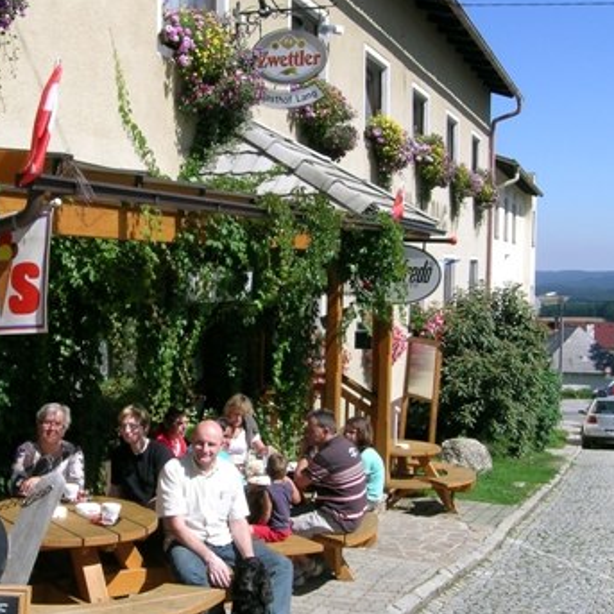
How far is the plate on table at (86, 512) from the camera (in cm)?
602.7
